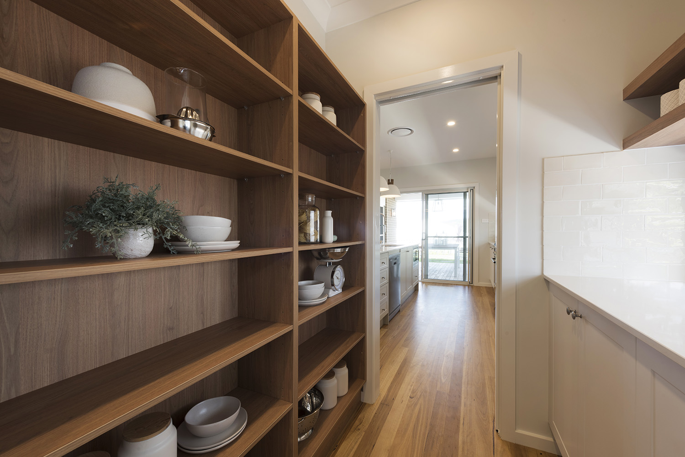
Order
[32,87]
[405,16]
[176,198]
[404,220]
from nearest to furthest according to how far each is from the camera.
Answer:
[32,87] → [176,198] → [405,16] → [404,220]

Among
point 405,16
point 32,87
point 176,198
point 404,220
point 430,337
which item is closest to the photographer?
point 32,87

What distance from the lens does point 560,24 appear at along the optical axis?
59.5 inches

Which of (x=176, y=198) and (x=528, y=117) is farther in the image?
(x=528, y=117)

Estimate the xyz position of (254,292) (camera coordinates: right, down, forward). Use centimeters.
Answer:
(-41, 29, 126)

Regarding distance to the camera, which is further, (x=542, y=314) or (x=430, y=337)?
(x=430, y=337)

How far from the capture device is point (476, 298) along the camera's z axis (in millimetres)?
4730

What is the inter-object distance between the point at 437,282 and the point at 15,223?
646 centimetres

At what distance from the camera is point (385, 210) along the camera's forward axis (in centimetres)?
608

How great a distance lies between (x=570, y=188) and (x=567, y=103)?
464mm

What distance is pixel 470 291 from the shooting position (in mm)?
5355

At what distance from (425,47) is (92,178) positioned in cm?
190

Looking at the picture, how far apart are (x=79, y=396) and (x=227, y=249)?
1.70 feet

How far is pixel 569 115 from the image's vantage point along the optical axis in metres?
1.50

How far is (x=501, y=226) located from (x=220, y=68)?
1625 millimetres

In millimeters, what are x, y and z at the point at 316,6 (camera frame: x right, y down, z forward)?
(-184, -1559, 1927)

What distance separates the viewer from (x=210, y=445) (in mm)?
933

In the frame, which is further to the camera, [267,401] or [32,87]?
[267,401]

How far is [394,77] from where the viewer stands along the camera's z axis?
187 centimetres

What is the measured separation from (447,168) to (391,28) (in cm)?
461

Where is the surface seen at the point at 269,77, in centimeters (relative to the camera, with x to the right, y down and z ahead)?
(-28, -57, 104)

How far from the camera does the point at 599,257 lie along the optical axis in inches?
57.9

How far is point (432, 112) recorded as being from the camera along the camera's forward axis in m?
3.40
